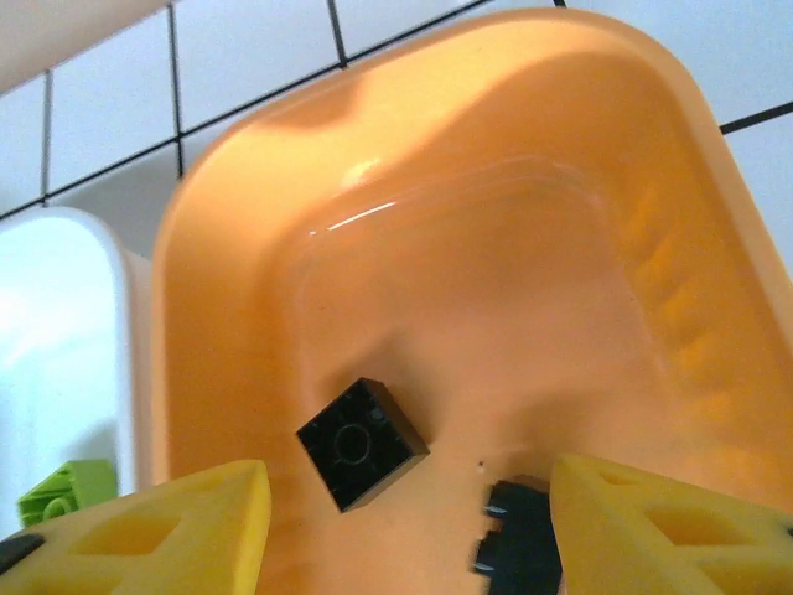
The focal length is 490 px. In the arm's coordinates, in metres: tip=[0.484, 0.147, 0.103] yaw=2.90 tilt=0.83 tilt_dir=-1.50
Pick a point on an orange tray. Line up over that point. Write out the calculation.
Orange tray: pixel (499, 222)
Going straight down, the gripper lands at: (486, 473)
Gap right in the image ≈ 0.012 m
Gap up in the image ≈ 0.092 m
Image right, in the arm's axes = (cos(yaw), sin(yaw)) = (cos(2.90), sin(2.90)) = (-0.971, 0.239)
Image up, in the arm's axes = (-sin(yaw), cos(yaw)) = (-0.239, -0.971)
Move = gap right × image right + gap up × image up = 0.012 × (-0.971, 0.239) + 0.092 × (-0.239, -0.971) = (-0.034, -0.086) m
Target = tip + move = (0.484, 0.147) + (-0.034, -0.086) = (0.450, 0.061) m
Distance to move = √((-0.034)² + (-0.086)²) = 0.092 m
Lined up before moving (within 0.02 m)? 0.092 ≥ 0.02, so no
